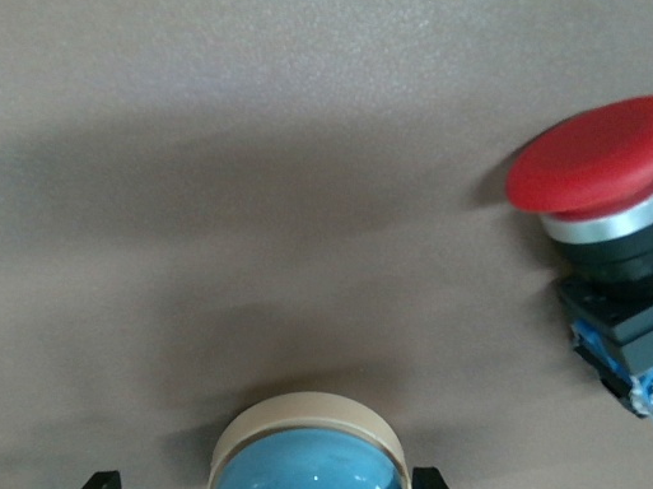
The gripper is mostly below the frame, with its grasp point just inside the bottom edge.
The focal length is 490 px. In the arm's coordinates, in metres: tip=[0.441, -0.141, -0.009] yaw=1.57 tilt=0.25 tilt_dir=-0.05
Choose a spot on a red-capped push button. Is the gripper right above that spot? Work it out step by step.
Red-capped push button: pixel (600, 162)
Going straight down, the gripper lands at: (266, 478)
Offset right in the image ≈ 0.072 m
Offset up in the image ≈ 0.104 m
Image right, in the arm's axes = (cos(yaw), sin(yaw)) = (cos(1.57), sin(1.57)) = (0.001, 1.000)
Image up, in the arm's axes = (-sin(yaw), cos(yaw)) = (-1.000, 0.001)
Move = offset right · image right + offset up · image up = 0.072 · (0.001, 1.000) + 0.104 · (-1.000, 0.001) = (-0.104, 0.072) m
Target = tip + move = (0.441, -0.141) + (-0.104, 0.072) = (0.337, -0.069) m
Length of the move = √((-0.104)² + 0.072²) = 0.126 m
Lined up (within 0.02 m)? 0.126 ≥ 0.02, so no
